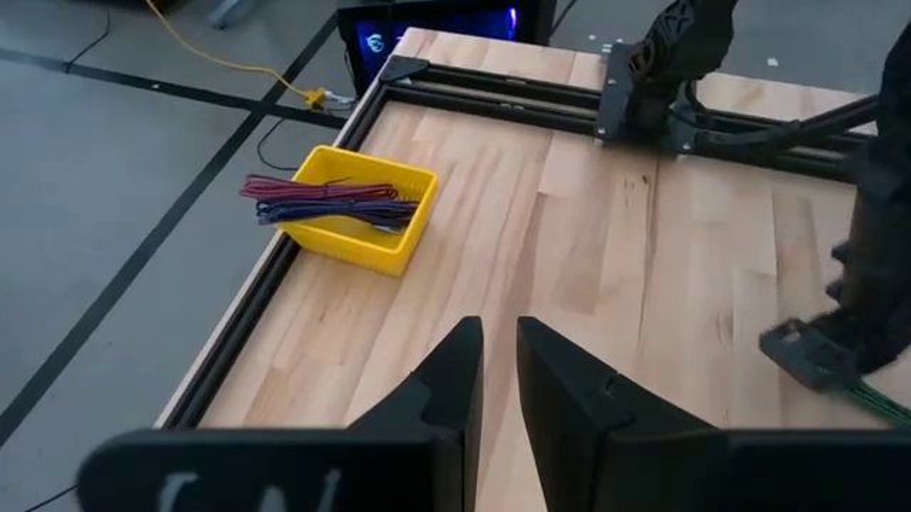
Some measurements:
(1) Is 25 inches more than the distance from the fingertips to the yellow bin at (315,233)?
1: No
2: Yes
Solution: 2
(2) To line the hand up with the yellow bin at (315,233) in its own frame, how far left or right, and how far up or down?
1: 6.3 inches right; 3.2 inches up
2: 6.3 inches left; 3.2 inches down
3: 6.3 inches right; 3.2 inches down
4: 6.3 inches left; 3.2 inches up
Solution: 2
